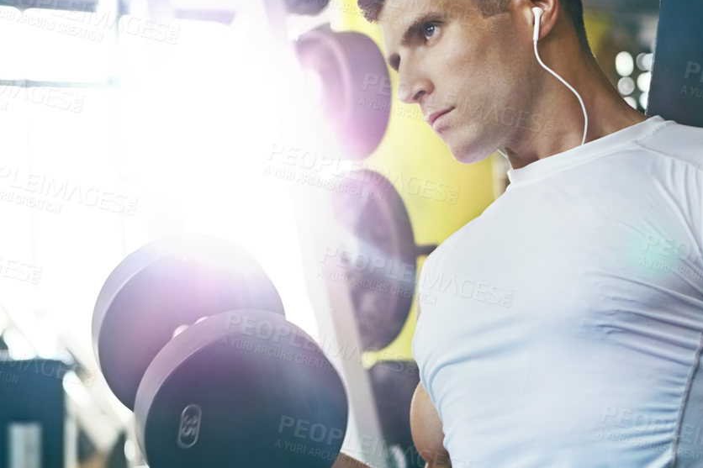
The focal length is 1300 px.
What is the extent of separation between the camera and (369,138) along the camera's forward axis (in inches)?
123

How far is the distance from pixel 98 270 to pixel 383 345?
162 inches

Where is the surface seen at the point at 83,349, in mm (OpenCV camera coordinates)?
(-1269, 549, 6198)

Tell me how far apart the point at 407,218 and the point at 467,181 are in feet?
1.83

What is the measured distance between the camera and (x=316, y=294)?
277 centimetres

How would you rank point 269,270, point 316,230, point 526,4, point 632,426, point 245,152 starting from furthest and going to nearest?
point 269,270 > point 245,152 > point 316,230 > point 526,4 > point 632,426

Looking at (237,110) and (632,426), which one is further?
(237,110)

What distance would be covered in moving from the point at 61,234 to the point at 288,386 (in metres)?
5.47

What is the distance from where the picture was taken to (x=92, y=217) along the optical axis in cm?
692

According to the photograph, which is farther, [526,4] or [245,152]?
[245,152]

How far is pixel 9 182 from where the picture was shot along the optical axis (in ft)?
21.9

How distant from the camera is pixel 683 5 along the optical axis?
1638mm

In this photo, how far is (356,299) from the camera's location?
3.00m

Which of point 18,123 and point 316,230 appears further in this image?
point 18,123

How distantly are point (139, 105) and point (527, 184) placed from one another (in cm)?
181

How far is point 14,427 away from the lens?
4449 mm

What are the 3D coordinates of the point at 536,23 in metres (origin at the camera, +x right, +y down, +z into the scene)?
(0.22, -0.25, 1.55)

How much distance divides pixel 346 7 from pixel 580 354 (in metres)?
2.42

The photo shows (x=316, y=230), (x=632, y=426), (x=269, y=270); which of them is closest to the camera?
(x=632, y=426)

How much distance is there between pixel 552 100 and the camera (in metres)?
1.55

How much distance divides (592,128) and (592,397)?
357 mm

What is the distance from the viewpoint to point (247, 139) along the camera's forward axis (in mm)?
5151

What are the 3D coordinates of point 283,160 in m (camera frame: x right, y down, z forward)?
(-0.15, -0.16, 2.81)
